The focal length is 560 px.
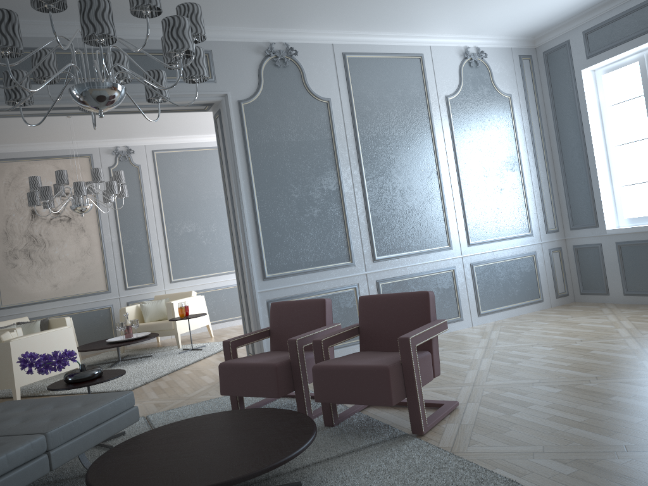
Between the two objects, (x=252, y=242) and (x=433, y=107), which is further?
(x=433, y=107)

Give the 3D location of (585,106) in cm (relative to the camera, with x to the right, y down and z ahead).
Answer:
(251, -121, 538)

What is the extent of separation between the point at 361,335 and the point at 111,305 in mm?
5128

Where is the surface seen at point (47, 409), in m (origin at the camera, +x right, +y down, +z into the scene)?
(-1.32, 0.84, 2.67)

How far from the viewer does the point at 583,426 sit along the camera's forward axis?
8.03 ft

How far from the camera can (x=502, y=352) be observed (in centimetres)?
402

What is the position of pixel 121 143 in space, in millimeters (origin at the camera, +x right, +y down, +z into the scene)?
(-2726, -1200, 7542)

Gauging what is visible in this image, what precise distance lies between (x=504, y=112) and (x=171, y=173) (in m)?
4.51

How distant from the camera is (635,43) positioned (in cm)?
485

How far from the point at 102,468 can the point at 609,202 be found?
4999 mm

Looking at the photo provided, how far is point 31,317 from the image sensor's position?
6.95 meters

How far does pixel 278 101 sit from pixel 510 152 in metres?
2.45

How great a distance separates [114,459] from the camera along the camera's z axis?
7.13 ft

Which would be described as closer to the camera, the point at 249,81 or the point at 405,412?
the point at 405,412

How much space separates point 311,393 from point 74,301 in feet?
15.6

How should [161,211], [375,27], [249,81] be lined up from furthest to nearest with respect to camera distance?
[161,211]
[375,27]
[249,81]

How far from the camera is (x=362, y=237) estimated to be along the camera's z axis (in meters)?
4.81

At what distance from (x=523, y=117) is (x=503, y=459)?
424 cm

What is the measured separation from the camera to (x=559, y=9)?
16.5 feet

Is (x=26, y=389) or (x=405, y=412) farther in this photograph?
(x=26, y=389)

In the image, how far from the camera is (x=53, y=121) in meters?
6.22

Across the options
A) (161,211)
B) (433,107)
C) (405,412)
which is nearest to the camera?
(405,412)

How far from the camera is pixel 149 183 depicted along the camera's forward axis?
767 centimetres
